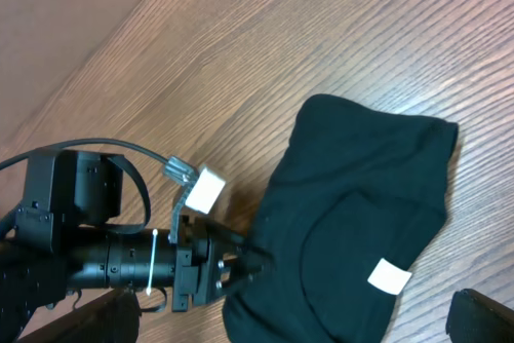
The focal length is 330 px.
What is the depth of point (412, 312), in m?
0.33
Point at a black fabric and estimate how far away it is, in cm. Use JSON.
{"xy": [352, 212], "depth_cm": 34.5}
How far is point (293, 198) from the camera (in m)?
0.36
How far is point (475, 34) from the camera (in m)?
0.32
